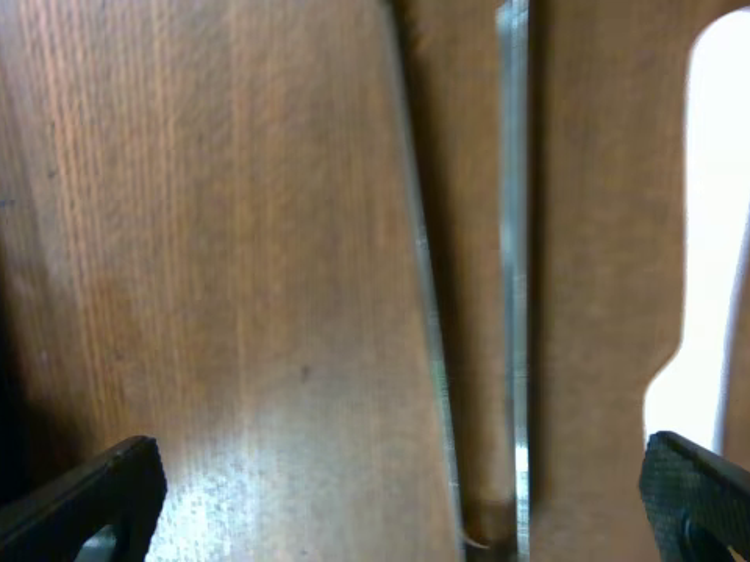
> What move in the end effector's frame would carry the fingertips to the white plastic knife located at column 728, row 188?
Right 9.4 cm / up 3.2 cm / forward 7.3 cm
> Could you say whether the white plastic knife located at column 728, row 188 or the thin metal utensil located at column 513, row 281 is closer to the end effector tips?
The thin metal utensil
